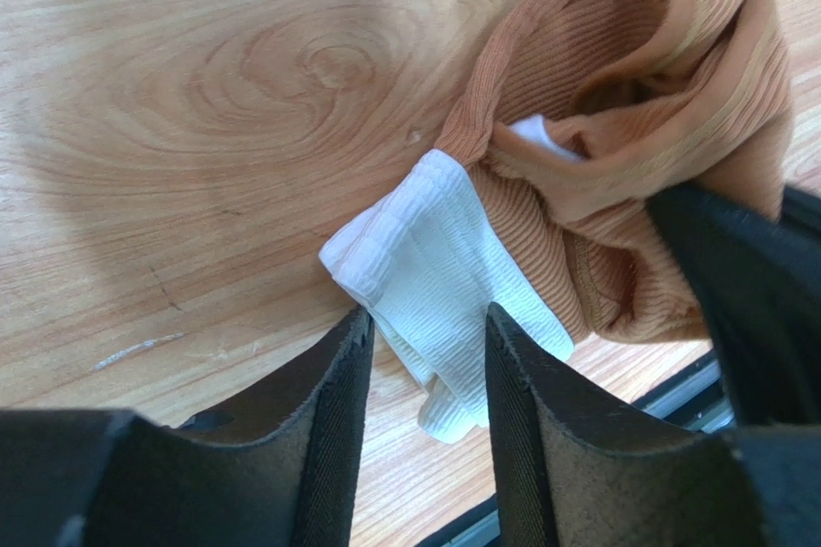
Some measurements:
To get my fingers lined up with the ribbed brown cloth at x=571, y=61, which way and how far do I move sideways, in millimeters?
right 36 mm

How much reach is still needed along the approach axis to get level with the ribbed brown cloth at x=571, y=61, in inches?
1.7 in

